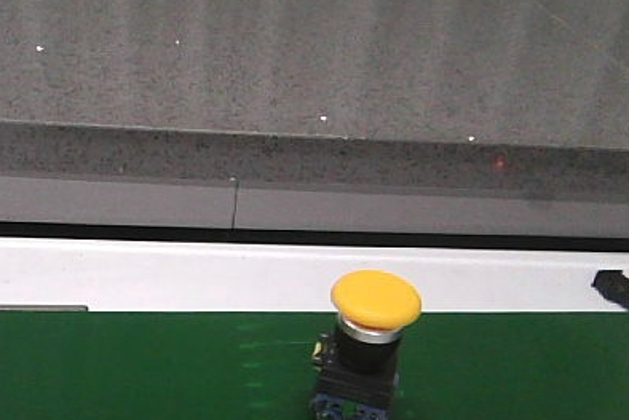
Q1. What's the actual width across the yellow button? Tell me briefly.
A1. In reality, the yellow button is 3.7 cm wide.

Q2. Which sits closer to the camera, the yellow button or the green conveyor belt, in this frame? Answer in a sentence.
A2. Of the yellow button and the green conveyor belt, nearest the camera position is the yellow button.

